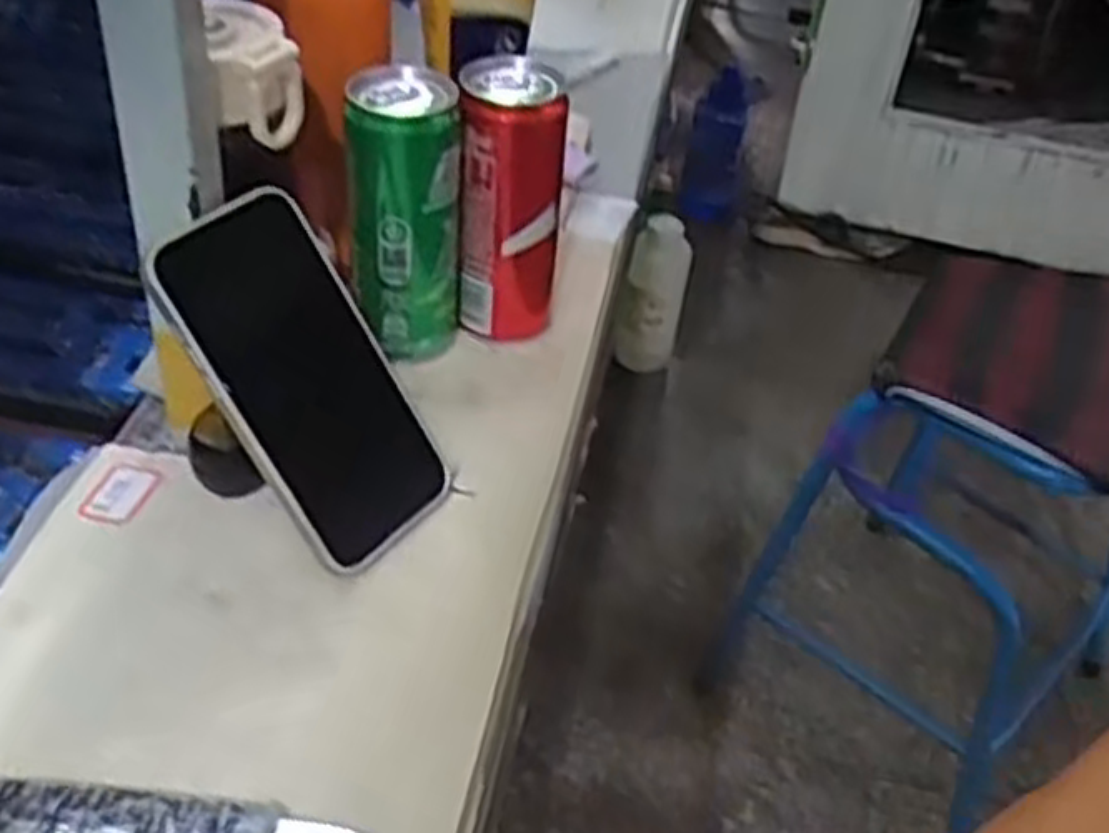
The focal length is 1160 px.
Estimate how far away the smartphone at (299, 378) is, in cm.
51.1
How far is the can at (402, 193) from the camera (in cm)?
59.1
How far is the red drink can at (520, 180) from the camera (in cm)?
61.4
